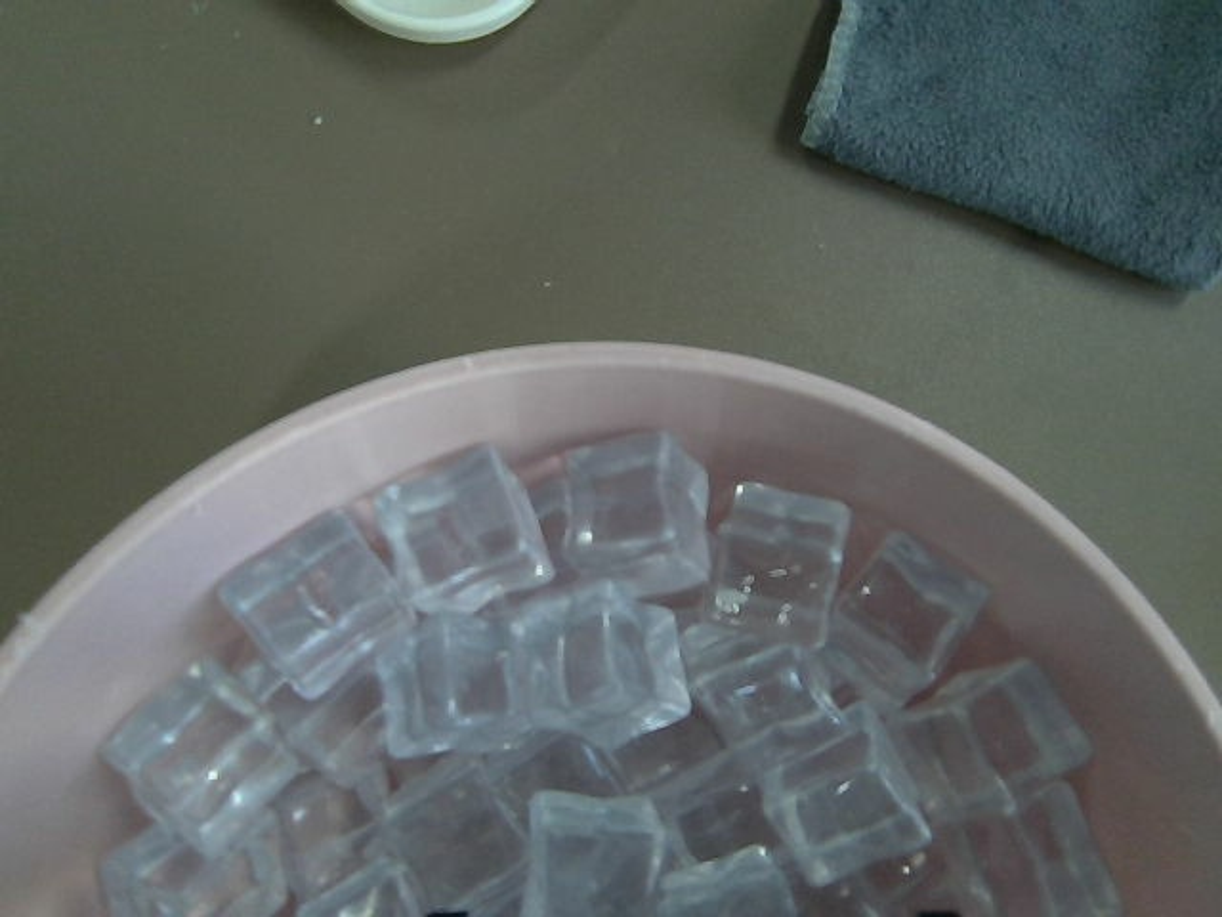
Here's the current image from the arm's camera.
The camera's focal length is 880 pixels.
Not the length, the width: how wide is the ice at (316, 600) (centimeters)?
Around 2.5 cm.
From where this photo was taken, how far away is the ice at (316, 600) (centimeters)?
Around 15.4 cm.
